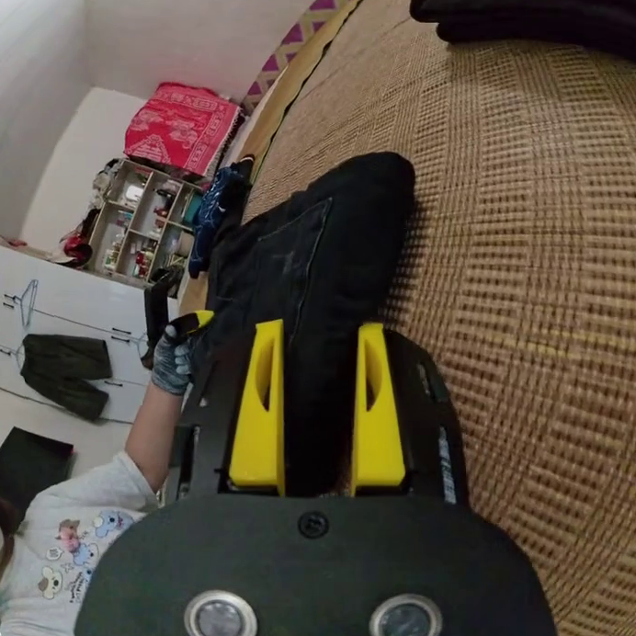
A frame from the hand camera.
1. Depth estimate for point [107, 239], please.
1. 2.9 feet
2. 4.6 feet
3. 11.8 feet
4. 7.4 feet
4.
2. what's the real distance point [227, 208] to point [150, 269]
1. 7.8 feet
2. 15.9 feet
1.
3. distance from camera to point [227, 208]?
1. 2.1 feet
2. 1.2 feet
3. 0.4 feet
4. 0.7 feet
1.
